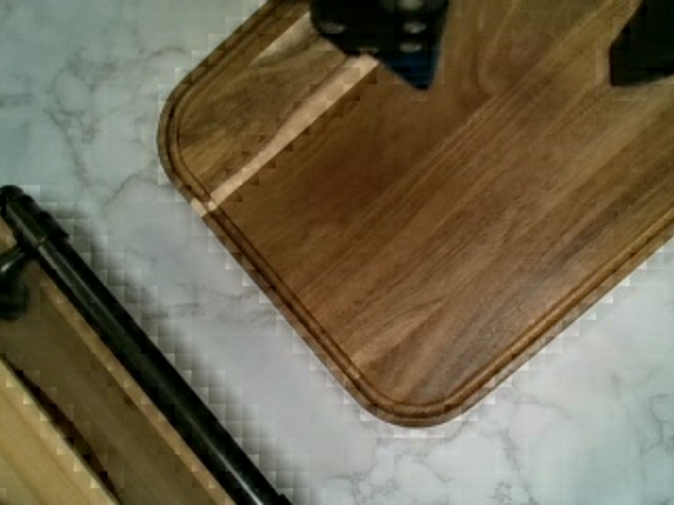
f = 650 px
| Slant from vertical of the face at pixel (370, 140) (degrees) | 89 |
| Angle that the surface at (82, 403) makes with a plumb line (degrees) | 2 |
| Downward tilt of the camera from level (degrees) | 80 |
